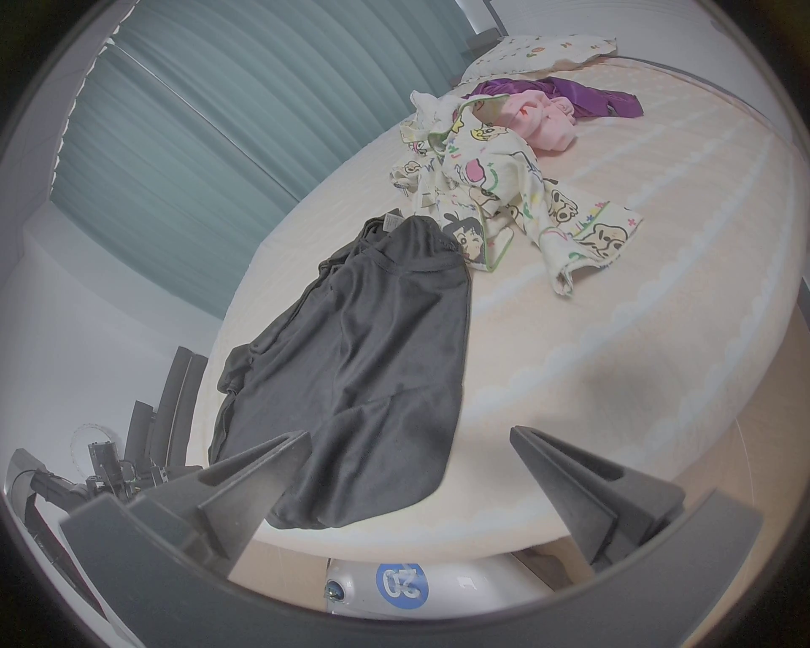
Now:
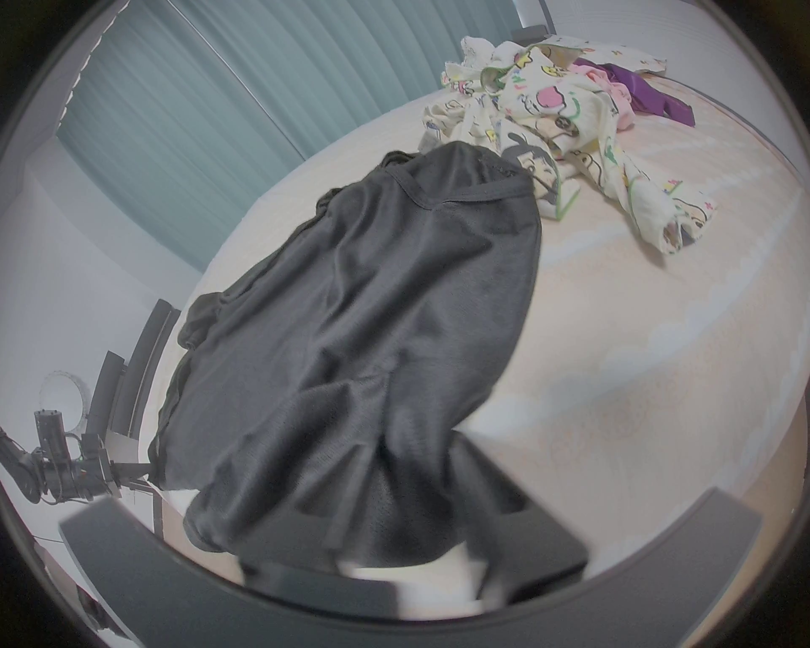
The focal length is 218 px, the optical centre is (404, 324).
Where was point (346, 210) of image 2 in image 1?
[342, 284]
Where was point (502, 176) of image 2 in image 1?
[442, 248]
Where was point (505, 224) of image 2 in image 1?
[447, 283]
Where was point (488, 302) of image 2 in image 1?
[439, 345]
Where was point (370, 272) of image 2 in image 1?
[366, 329]
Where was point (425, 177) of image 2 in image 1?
[393, 251]
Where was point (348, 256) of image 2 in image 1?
[349, 319]
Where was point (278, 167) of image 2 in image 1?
[273, 210]
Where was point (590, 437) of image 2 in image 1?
[501, 425]
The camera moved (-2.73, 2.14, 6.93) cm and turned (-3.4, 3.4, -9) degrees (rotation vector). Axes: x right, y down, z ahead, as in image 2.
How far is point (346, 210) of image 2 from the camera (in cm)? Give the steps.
Same point in image 1: (342, 284)
Lens distortion: too large to triangulate
Depth by eye ≈ 15.6 cm
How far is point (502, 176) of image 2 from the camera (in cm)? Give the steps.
Same point in image 1: (442, 248)
Lens distortion: too large to triangulate
Depth by eye ≈ 12.1 cm
